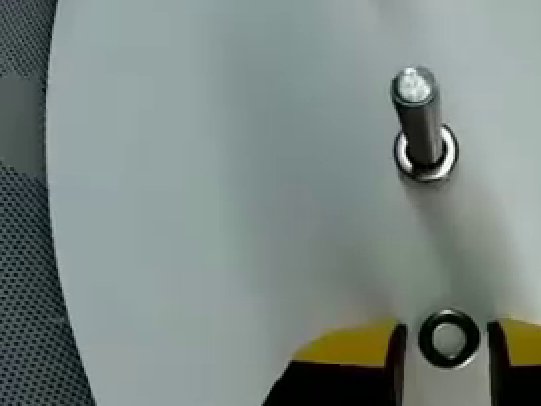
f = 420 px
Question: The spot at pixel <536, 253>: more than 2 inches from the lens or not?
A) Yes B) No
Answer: A

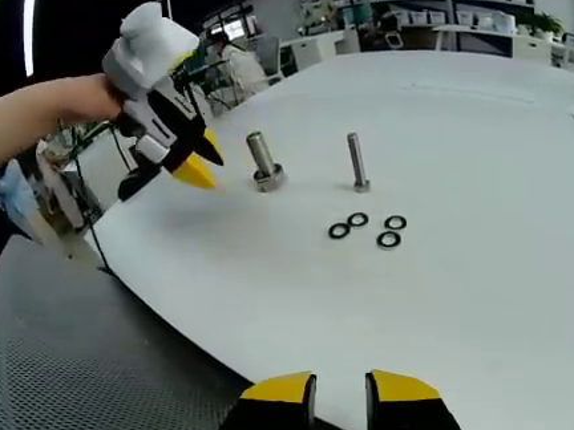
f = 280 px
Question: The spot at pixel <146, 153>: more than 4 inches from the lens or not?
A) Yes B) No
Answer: A

